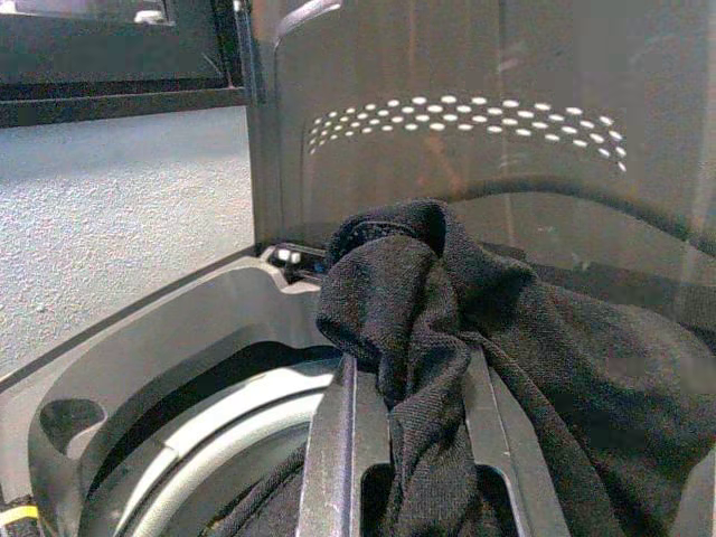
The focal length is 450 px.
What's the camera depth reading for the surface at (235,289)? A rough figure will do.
46 centimetres
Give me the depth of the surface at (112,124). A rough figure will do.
49 centimetres
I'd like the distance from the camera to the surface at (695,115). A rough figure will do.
23 centimetres
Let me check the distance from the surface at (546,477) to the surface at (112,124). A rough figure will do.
55 centimetres
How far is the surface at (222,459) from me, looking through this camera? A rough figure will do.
44 centimetres
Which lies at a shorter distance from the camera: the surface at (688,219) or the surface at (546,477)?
The surface at (546,477)
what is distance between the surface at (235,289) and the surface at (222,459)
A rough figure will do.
17 centimetres
